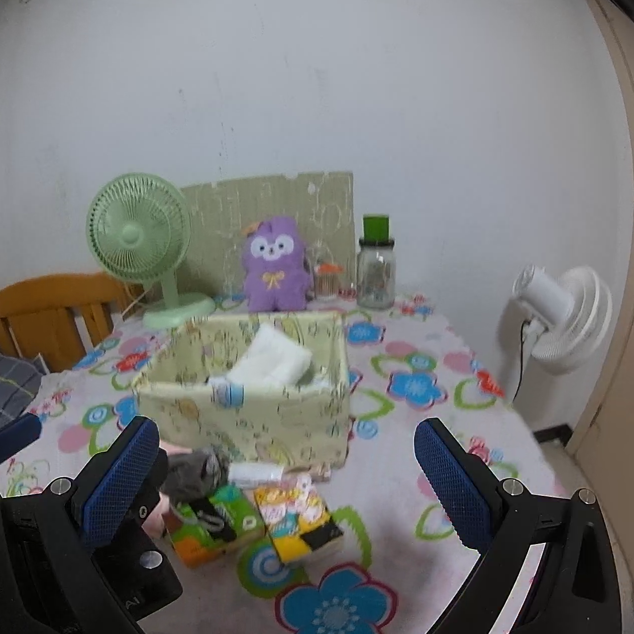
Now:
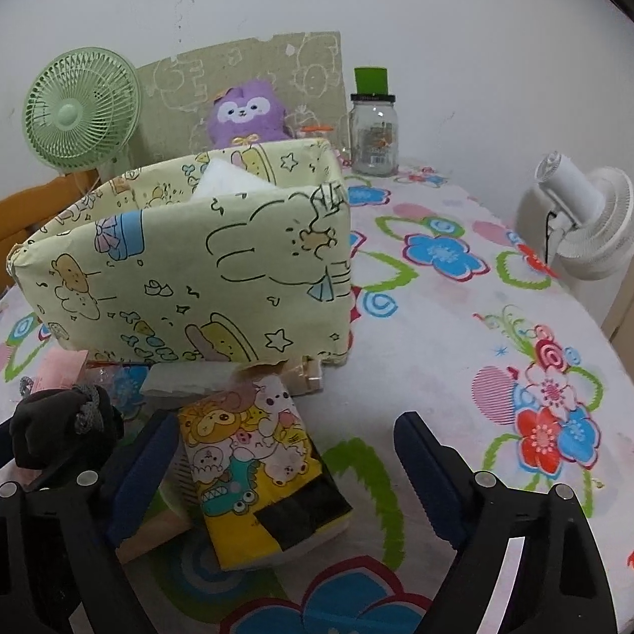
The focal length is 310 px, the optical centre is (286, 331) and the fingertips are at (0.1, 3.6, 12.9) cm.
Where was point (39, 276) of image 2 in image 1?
[160, 404]
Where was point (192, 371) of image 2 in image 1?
[259, 468]
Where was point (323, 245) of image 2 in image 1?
[335, 414]
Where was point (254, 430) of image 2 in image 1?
[296, 499]
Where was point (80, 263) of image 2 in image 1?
[198, 405]
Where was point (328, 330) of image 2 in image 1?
[335, 449]
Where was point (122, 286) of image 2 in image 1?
[222, 420]
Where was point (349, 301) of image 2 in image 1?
[348, 428]
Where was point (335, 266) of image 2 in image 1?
[340, 420]
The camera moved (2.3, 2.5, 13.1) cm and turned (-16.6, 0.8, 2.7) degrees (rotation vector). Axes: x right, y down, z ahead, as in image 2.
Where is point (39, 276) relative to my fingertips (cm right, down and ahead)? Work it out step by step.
Match in image 1: (160, 404)
Lens distortion: too large to triangulate
Depth ≈ 12.8 cm
Right of the camera ≈ -13.5 cm
Down from the camera ≈ -3.0 cm
From the fingertips = (right, down, depth) - fingertips = (-13.5, -3.0, 12.8) - (0.1, 3.6, 12.9) = (-13.6, -6.6, -0.1) cm
Between the fingers? no
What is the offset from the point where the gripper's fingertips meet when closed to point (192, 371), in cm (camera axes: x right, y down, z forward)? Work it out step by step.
Match in image 1: (259, 468)
Lens distortion: small
With the camera's turn undone = (259, 468) rotated by (16.6, -0.8, -2.7) degrees = (261, 372)
Shift in x = 261 - 192 = 69 px
Pixels from centre = 261 - 286 = -25 px
Depth = (focal length · move right - pixels from centre · move ahead) / shift = (310 · 2.3 - (-25) · 13.1) / 69 = (713 - (-327.5)) / 69 = 1040.5 / 69 = 15.1 cm
Right of the camera = (x - centre x) · depth / focal length = (192 - 286) · 15.1 / 310 = -4.6 cm
Down from the camera = (y - centre y) · depth / focal length = (371 - 331) · 15.1 / 310 = 1.9 cm
From the fingertips = (right, down, depth) - fingertips = (-4.6, 1.9, 15.1) - (0.1, 3.6, 12.9) = (-4.7, -1.7, 2.2) cm
Between the fingers? no
